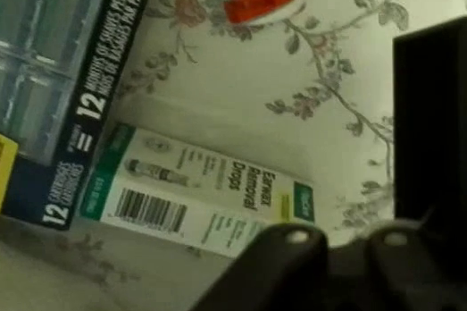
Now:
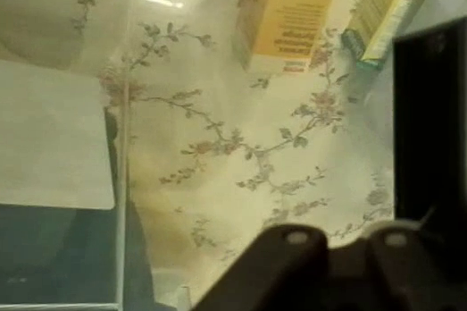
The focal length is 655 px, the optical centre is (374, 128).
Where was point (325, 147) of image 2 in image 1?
out of view
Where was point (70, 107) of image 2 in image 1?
out of view
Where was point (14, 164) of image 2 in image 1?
out of view
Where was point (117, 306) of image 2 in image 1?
out of view
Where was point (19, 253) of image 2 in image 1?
out of view
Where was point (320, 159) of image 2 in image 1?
out of view
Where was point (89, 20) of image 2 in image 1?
out of view
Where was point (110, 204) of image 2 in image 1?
out of view
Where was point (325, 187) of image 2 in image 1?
out of view
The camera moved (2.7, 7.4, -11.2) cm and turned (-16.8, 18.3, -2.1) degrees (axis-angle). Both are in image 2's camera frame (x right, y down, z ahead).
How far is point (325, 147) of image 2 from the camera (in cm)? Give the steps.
Match in image 1: out of view, so can't triangulate
Estimated depth: about 63.3 cm
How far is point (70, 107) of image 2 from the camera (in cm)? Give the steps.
Match in image 1: out of view, so can't triangulate
Estimated depth: about 35.7 cm
